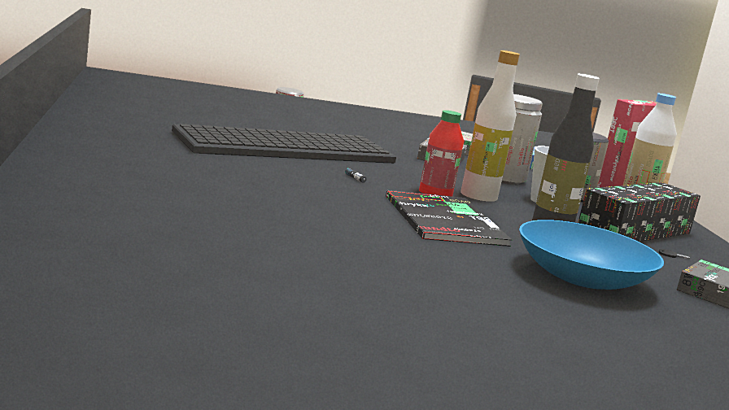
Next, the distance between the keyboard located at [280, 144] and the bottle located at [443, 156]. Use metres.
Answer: 0.28 meters
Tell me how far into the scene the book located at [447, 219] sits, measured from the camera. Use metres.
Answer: 1.26 meters
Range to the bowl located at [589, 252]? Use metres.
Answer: 1.20 meters
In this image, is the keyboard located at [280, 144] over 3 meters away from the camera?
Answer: no
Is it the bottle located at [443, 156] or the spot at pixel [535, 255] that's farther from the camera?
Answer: the bottle located at [443, 156]
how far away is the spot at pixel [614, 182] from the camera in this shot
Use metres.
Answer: 1.62 meters
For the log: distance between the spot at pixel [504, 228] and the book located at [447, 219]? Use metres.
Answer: 0.10 meters
